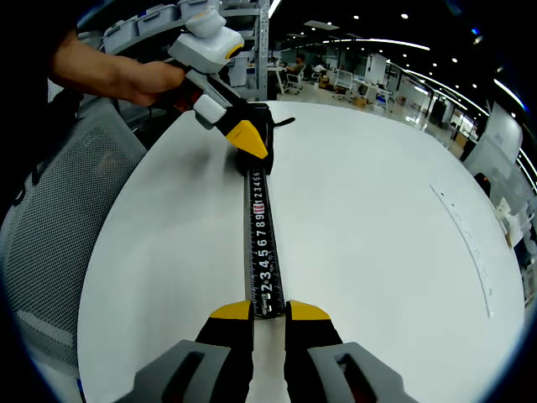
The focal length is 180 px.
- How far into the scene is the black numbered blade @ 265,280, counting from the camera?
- 12.2 centimeters
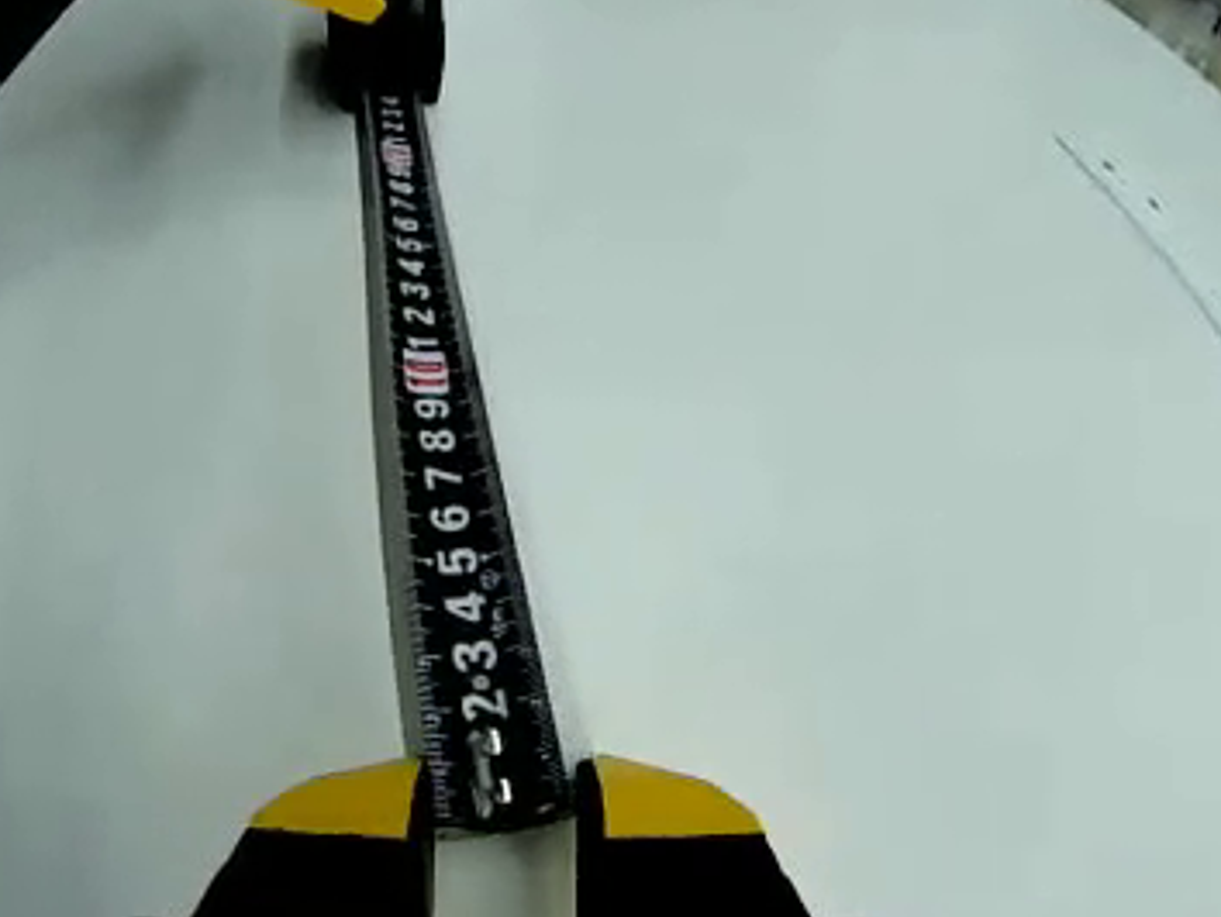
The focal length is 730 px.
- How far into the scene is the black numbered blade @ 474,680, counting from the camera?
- 12.3 centimeters
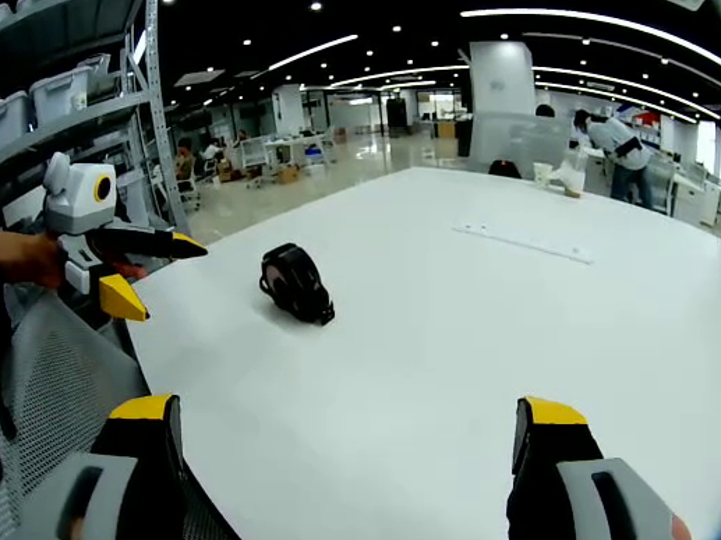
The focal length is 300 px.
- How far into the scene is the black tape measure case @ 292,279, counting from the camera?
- 35.0 centimeters
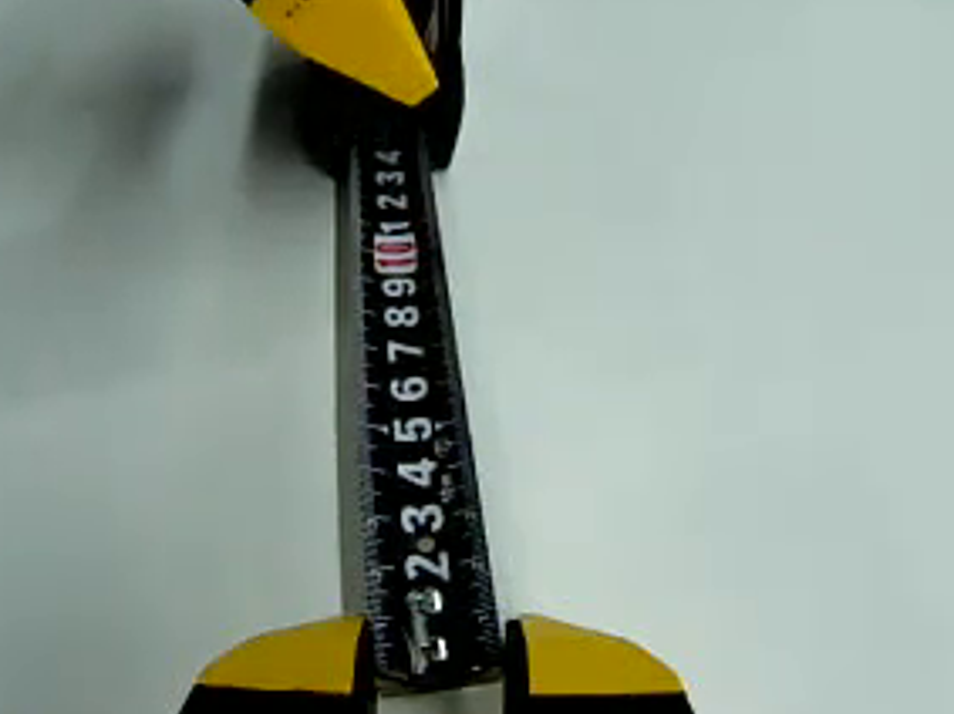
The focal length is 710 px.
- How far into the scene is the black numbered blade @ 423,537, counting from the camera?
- 12.2 centimeters
